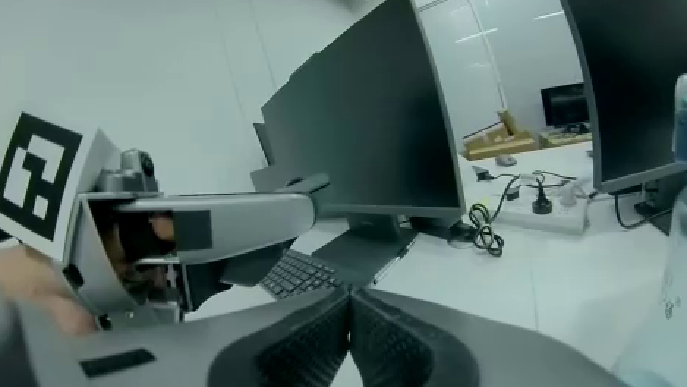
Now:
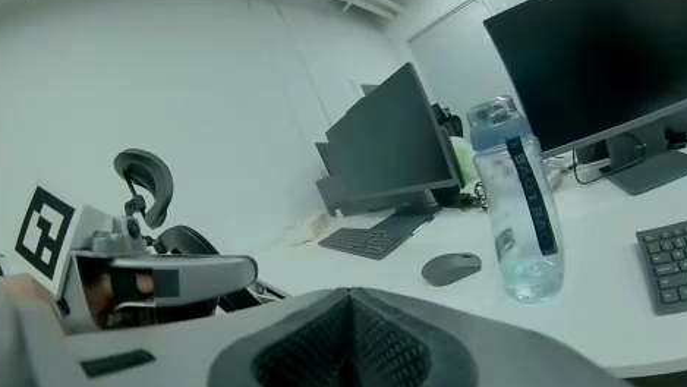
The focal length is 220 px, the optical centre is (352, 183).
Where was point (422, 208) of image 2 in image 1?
[391, 234]
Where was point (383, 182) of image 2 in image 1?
[334, 191]
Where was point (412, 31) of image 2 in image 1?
hidden
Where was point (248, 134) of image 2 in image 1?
[172, 105]
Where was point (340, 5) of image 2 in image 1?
out of view
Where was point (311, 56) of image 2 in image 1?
[268, 22]
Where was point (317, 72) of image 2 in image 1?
[271, 41]
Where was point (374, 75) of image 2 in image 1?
hidden
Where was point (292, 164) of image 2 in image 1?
[225, 149]
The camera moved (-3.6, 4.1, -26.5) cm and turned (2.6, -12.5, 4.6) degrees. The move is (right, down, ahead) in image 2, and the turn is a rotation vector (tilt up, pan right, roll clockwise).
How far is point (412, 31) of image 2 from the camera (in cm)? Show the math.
Same point in image 1: hidden, so can't triangulate
Estimated depth ~ 266.7 cm
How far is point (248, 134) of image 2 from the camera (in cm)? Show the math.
Same point in image 1: (172, 105)
Lens distortion: too large to triangulate
Estimated depth ~ 138.0 cm
